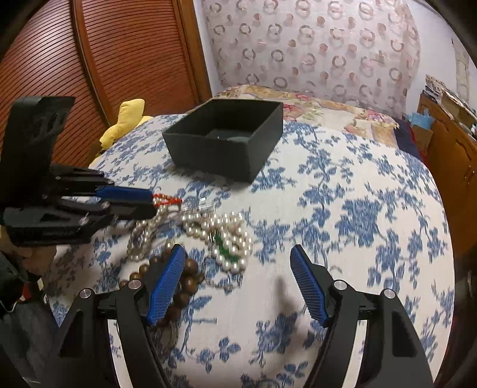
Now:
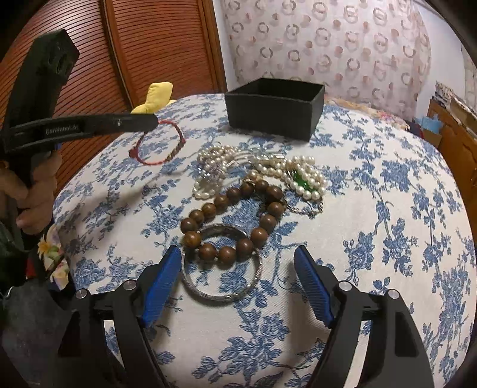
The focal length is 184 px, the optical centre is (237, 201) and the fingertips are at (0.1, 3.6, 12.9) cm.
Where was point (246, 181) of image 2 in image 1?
[167, 247]
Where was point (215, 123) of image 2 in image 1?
[164, 160]
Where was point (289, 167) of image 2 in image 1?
[212, 231]
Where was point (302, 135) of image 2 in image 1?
[242, 177]
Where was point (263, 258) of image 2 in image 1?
[176, 328]
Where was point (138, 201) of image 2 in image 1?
[91, 254]
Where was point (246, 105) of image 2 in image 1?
[183, 146]
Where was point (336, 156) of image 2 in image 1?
[280, 204]
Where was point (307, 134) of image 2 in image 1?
[248, 176]
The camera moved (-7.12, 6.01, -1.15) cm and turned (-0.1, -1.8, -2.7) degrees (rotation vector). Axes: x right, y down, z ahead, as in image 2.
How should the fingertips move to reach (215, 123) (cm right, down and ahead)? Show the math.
Match in image 1: (164, 160)
Lens distortion: too large to triangulate
Depth: about 29.7 cm
Right of the camera: about -3.8 cm
Down from the camera: about -13.4 cm
From the fingertips = (right, down, depth) - fingertips = (-3.8, -13.4, 29.7) - (0.1, 3.6, 12.9) = (-3.9, -17.0, 16.8) cm
Would closing now pinch that exact spot? no
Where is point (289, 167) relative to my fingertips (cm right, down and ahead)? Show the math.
Match in image 1: (212, 231)
Lens distortion: small
With the camera's turn undone = (212, 231) rotated by (0.1, 1.8, 2.7) degrees = (216, 229)
Shift in x = 216 - 289 = -73 px
Pixels from centre = 216 - 237 = -21 px
Depth = (focal length * move right - pixels from centre * move ahead) / shift = (184 * (-7.12) - (-21) * (-1.15)) / (-73) = (-1310.08 - 24.15) / (-73) = -1334.23 / (-73) = 18.3 cm
Right of the camera: about 5.3 cm
Down from the camera: about -3.5 cm
From the fingertips = (right, down, depth) - fingertips = (5.3, -3.5, 18.3) - (0.1, 3.6, 12.9) = (5.2, -7.1, 5.4) cm
Would closing now pinch that exact spot? no
